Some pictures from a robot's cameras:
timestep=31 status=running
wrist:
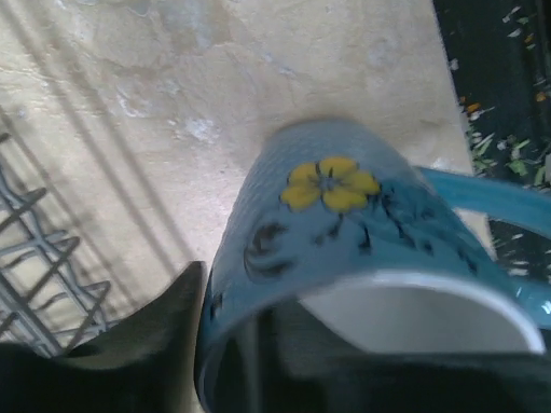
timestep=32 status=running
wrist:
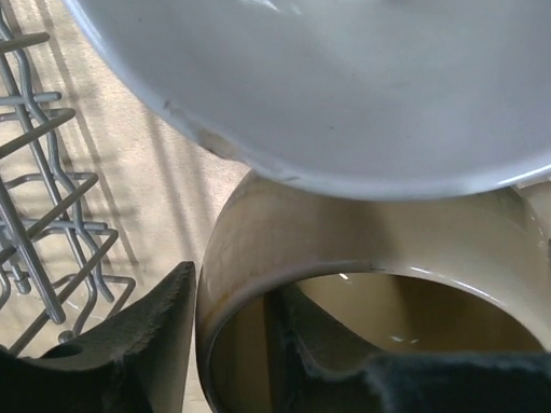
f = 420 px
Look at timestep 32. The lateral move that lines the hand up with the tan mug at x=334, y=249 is 1.0 inches right.
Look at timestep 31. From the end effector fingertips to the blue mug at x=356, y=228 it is 2.6 inches.
